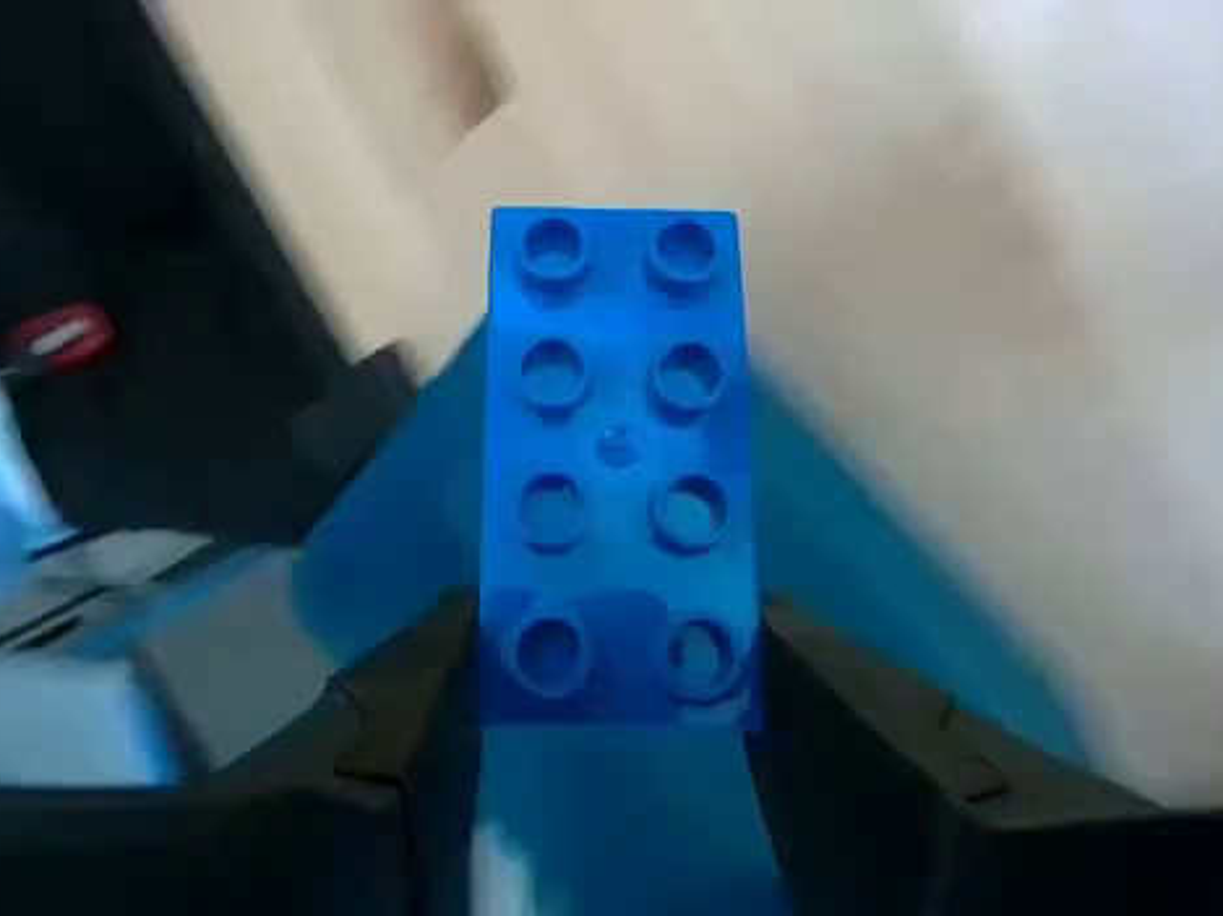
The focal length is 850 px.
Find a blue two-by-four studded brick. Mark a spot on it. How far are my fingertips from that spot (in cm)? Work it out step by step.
Where the fingertips would meet: pixel (624, 621), depth ≈ 10.9 cm
Blue two-by-four studded brick: pixel (614, 551), depth ≈ 9.6 cm
Forward = object depth - fingertip depth = 9.6 - 10.9 = -1.3 cm
Right of the fingertips ≈ -0.2 cm
Down from the fingertips ≈ -1.0 cm
Distance = sqrt(forward^2 + right^2 + down^2) = sqrt((-1.3)^2 + (-0.2)^2 + (-1.0)^2) = 1.7 cm
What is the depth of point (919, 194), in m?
0.190
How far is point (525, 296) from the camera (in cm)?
10.5
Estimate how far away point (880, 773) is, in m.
0.068
